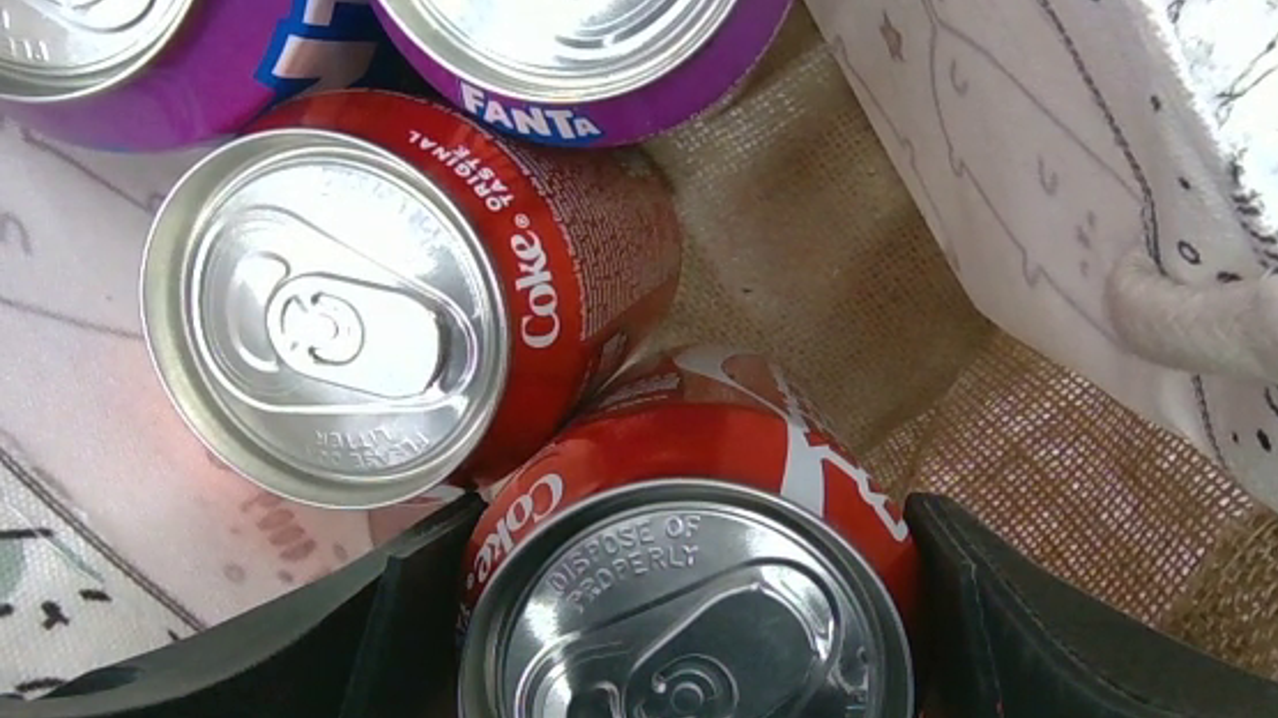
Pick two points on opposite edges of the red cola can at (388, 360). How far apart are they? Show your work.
Real span ≈ 5.9 cm
Opposite edges: (352, 506), (451, 111)
Span in the image = √((451 − 352)² + (506 − 111)²) = 407 px
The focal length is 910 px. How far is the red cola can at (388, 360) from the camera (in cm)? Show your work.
Distance = focal length × real span ÷ span in the image = 910 × 5.9 ÷ 407 = 13.2 cm
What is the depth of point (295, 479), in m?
0.136
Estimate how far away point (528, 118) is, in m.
0.125
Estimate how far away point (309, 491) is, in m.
0.133
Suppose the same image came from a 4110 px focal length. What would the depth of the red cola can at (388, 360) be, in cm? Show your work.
Distance = focal length × real span ÷ span in the image = 4110 × 5.9 ÷ 407 = 59.6 cm
